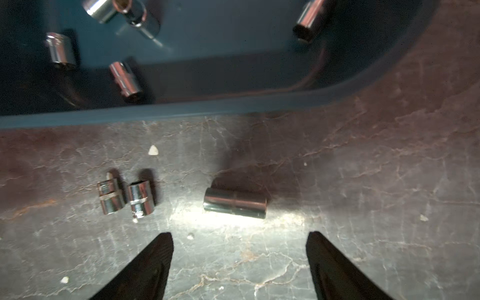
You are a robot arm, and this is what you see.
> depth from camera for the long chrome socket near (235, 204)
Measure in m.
The distance from the camera to the long chrome socket near (235, 204) is 0.132 metres.
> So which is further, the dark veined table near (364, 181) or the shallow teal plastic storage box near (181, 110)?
From the camera's viewpoint, the farther of the dark veined table near (364, 181) and the shallow teal plastic storage box near (181, 110) is the dark veined table.
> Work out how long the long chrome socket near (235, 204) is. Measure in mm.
A ruler laid along the long chrome socket near (235, 204) would read about 50 millimetres.
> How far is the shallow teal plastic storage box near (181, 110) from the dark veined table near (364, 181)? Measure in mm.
Measured in 3D, the distance from the shallow teal plastic storage box near (181, 110) to the dark veined table near (364, 181) is 140 millimetres.
